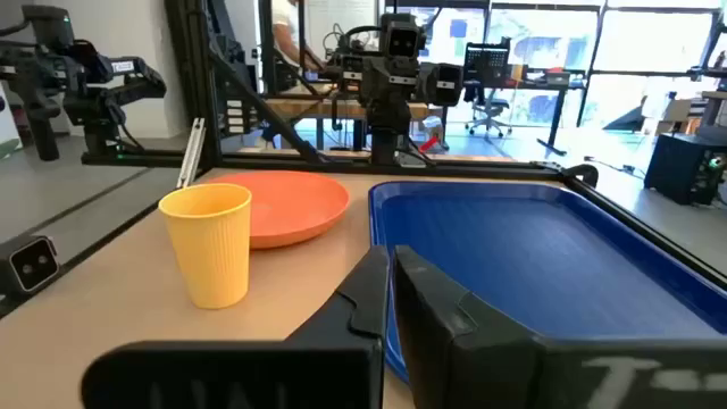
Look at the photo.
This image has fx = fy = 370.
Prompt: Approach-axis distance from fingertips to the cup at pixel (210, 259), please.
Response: Still 0.209 meters.

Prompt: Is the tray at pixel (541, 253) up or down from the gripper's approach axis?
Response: Move down.

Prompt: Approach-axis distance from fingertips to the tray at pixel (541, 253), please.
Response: Still 0.341 meters.

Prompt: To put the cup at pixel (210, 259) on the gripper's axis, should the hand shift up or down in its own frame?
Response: It's down.

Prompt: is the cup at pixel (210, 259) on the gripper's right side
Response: no

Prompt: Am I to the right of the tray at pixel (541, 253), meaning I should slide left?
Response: no

